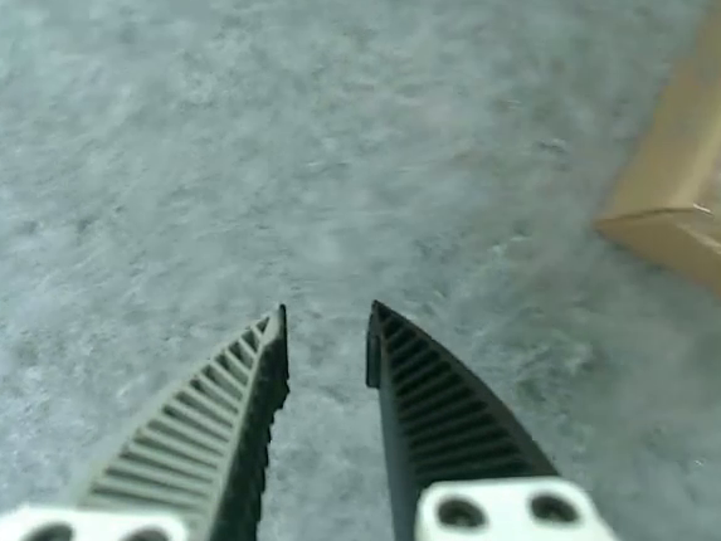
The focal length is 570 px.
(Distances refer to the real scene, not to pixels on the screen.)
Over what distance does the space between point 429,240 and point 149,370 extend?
124 mm

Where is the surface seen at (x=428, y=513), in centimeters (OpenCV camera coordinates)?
(0.9, 3.2, 7.5)

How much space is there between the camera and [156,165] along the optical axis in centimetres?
23.6

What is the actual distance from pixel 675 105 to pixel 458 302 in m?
0.120

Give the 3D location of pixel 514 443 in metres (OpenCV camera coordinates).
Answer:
(0.024, 0.028, 0.092)

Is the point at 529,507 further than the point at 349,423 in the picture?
No

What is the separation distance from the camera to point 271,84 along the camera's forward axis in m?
0.244

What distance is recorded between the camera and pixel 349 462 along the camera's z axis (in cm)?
22.2

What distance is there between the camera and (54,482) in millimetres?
213

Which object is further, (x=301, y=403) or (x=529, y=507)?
(x=301, y=403)

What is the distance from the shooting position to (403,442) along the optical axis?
0.093 metres

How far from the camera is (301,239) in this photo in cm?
23.3

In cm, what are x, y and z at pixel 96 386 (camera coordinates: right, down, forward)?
(-10.3, 4.5, 22.1)

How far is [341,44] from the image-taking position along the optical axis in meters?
0.248

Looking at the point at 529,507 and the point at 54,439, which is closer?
the point at 529,507

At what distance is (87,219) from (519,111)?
0.188 m

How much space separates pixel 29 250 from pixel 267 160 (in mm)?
103

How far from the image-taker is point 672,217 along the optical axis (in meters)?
0.203

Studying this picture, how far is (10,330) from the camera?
0.222 metres

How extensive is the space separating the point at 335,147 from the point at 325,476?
0.133 meters

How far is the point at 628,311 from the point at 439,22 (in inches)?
5.82
